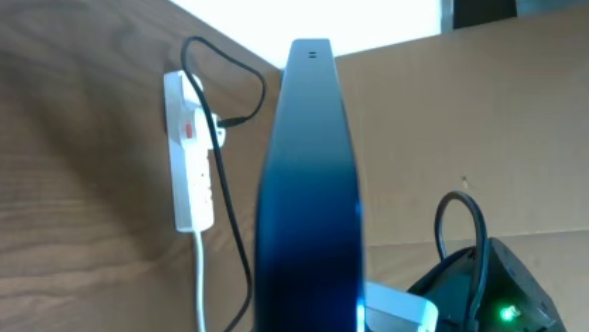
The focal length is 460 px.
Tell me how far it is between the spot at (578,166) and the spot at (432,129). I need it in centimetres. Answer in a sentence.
My estimate is 26.5 cm.
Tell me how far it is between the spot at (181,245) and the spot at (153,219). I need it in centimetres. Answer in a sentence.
My estimate is 6.4 cm.
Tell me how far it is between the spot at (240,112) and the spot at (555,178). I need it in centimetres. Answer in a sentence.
My estimate is 58.4 cm.
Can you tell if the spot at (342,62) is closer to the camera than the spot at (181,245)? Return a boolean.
false
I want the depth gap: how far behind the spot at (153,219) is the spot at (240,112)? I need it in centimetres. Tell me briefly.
About 27.7 cm.
